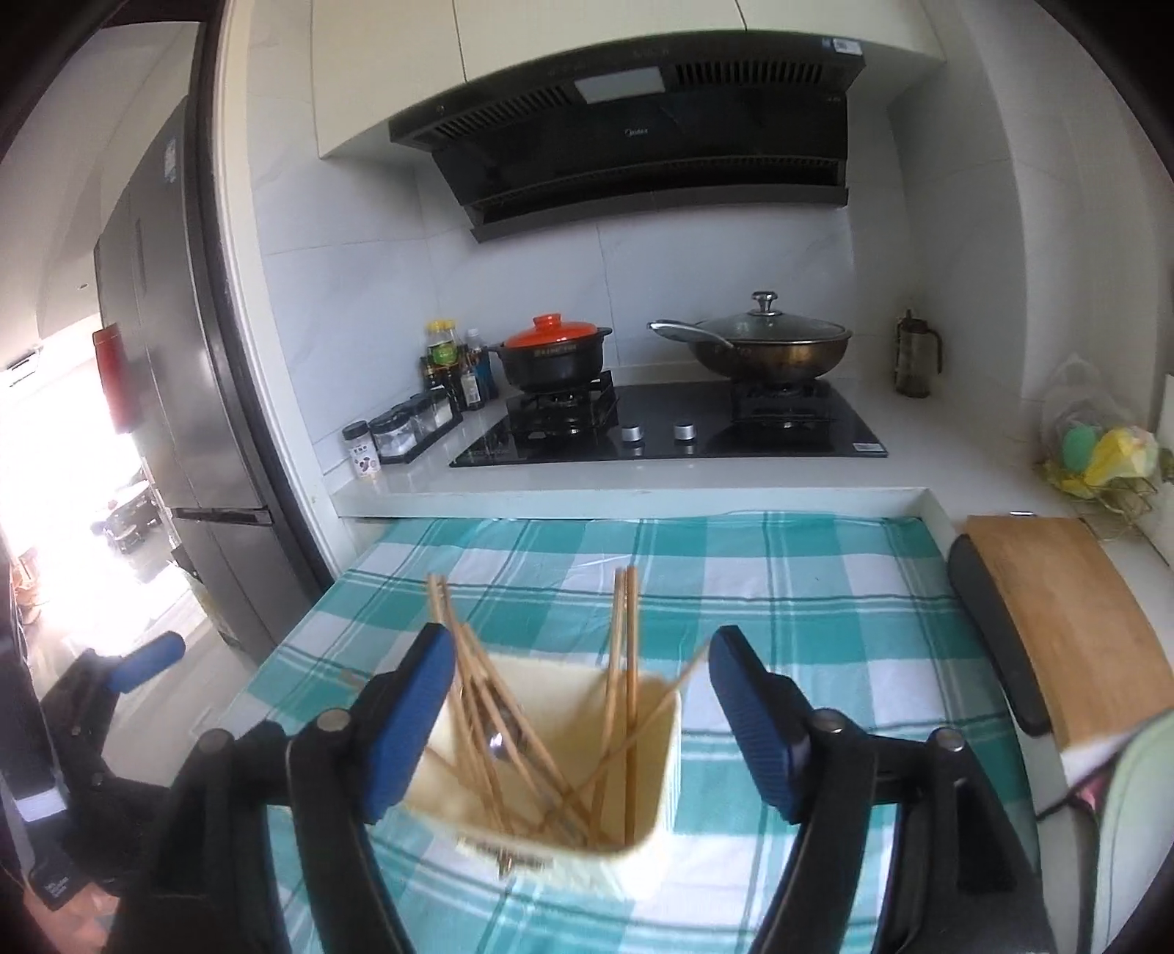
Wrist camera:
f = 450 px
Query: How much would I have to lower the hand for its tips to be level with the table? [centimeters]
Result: About 26 cm
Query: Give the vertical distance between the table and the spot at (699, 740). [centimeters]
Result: About 0 cm
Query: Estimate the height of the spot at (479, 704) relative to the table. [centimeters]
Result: About 10 cm
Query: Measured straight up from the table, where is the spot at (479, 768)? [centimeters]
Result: About 7 cm
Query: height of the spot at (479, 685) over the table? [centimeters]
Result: About 11 cm
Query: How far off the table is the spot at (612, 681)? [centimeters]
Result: About 12 cm
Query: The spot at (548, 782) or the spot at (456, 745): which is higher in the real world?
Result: The spot at (456, 745)
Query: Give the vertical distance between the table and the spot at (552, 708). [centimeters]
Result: About 8 cm
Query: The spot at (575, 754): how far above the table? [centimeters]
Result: About 6 cm
